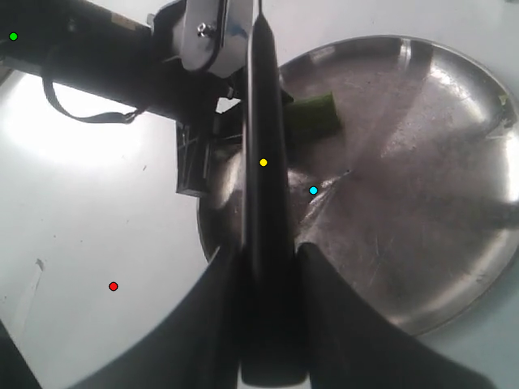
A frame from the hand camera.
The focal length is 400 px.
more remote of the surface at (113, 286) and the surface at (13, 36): surface at (113, 286)
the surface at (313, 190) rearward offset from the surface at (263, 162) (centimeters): 20.3
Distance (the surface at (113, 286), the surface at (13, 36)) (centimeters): 24.1
